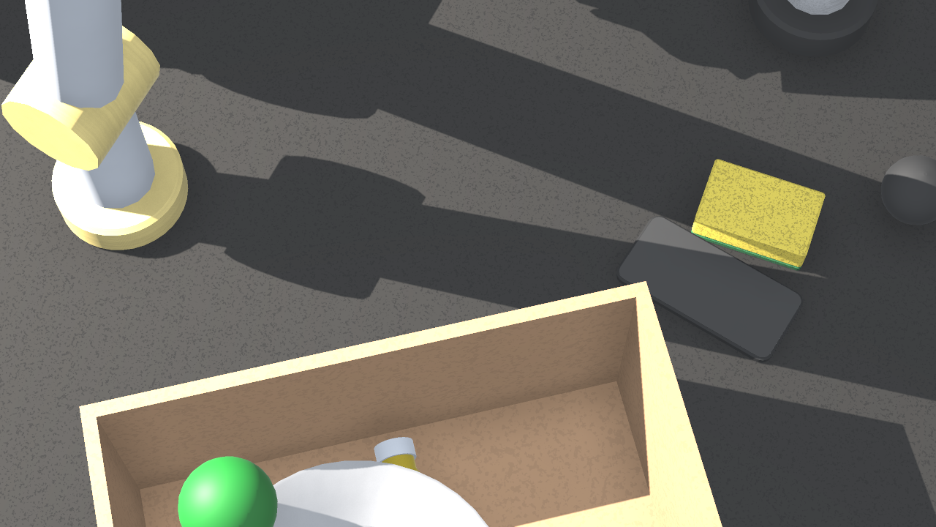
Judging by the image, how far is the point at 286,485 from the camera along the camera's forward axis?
3.901 feet

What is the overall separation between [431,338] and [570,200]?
28.0cm

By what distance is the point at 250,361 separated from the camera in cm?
133.2

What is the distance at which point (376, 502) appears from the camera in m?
1.204

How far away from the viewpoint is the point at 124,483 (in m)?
1.205

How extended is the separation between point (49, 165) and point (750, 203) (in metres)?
0.583

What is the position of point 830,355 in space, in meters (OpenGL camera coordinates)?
(0.289, -0.073, -1.335)

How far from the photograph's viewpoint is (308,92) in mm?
1435

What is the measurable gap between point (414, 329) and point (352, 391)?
150 mm

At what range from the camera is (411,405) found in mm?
1262

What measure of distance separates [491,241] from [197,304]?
0.804 ft

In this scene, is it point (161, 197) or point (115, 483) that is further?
point (161, 197)

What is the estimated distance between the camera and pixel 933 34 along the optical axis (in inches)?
57.49

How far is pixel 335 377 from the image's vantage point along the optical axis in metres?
1.172

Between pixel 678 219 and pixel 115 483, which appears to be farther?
pixel 678 219

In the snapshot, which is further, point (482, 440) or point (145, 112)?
point (145, 112)

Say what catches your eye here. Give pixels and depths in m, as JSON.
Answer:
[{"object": "sponge", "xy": [757, 214], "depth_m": 1.353}]

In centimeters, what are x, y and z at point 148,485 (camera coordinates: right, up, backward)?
(-24.5, -17.0, -128.2)
